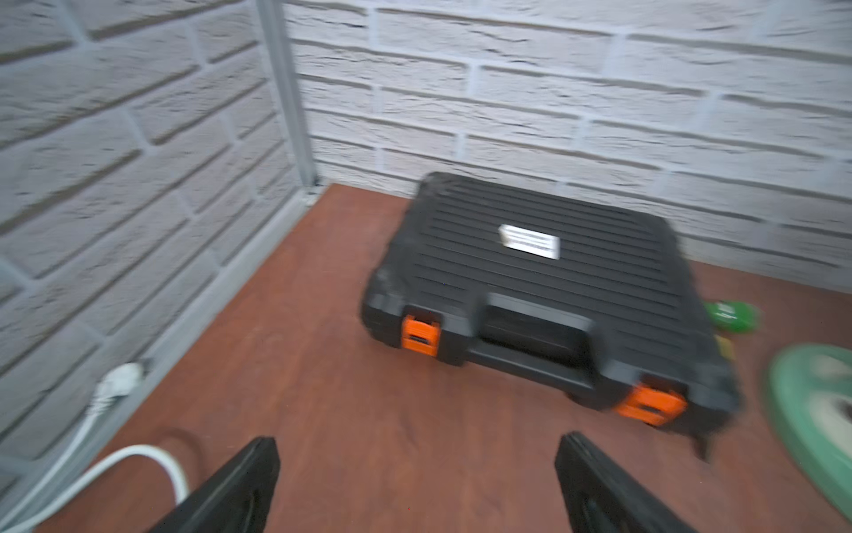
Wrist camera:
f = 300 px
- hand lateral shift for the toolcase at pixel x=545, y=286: right: 5.3 inches
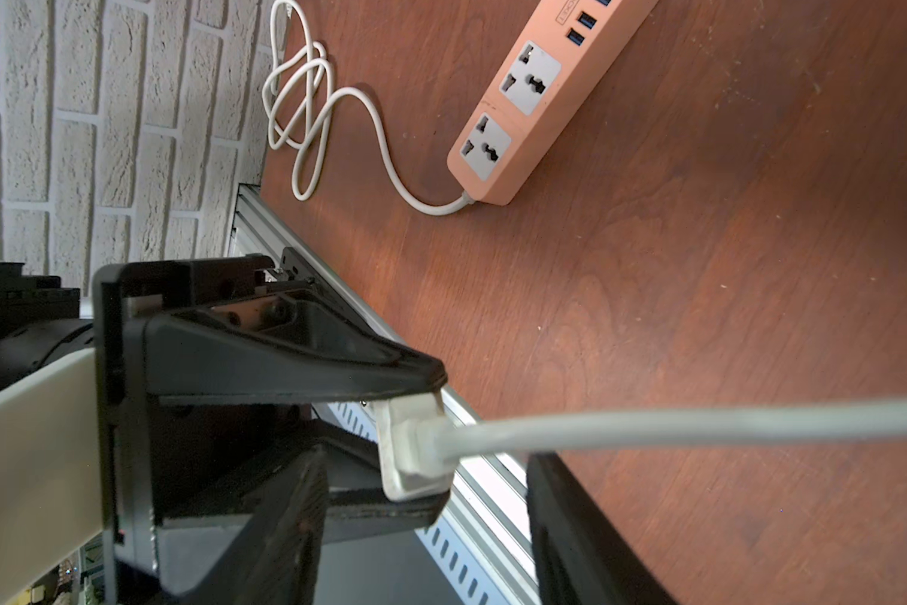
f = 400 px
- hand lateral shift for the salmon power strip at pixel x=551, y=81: right: 2.8 inches
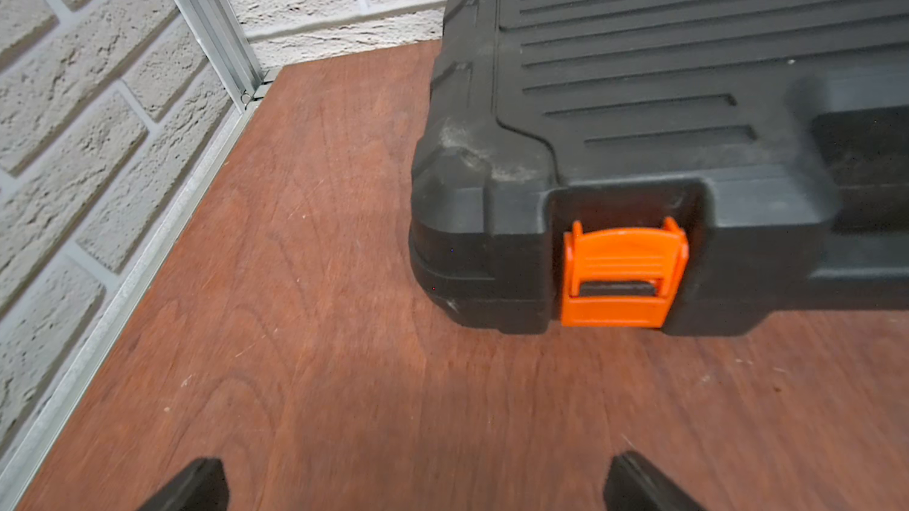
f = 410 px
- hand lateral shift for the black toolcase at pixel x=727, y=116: right: 3.9 inches
